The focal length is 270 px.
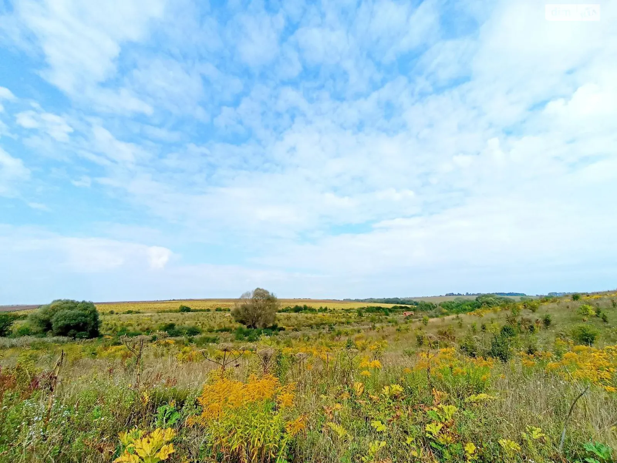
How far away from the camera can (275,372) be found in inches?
225

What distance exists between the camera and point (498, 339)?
9.89 metres

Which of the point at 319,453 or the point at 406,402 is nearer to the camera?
the point at 319,453

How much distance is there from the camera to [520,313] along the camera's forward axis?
18.4 meters

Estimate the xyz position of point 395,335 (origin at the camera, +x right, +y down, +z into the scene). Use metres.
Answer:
(6.76, 8.09, 21.41)

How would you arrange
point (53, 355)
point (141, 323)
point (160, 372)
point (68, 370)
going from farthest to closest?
point (141, 323) > point (53, 355) > point (68, 370) > point (160, 372)

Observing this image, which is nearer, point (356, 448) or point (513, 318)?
point (356, 448)

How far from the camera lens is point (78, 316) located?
1175 inches

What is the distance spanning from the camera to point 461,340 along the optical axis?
547 inches

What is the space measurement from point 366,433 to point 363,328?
3030cm

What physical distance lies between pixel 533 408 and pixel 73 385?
24.4 ft

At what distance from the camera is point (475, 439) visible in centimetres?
327

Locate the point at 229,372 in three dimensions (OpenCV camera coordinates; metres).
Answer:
(-1.42, 2.51, 4.90)

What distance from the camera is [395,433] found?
3.42 metres

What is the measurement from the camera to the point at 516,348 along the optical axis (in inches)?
392

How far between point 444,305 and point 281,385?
62.4 m

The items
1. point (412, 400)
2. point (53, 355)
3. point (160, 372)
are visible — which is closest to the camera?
point (412, 400)

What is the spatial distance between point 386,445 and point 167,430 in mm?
2401

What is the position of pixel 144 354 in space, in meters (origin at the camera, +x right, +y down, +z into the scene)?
(-7.17, 5.37, 11.98)

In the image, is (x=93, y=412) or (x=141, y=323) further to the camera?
(x=141, y=323)

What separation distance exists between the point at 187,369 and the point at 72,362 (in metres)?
4.90

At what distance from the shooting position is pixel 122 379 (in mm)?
4770

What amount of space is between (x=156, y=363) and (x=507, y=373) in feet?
33.3
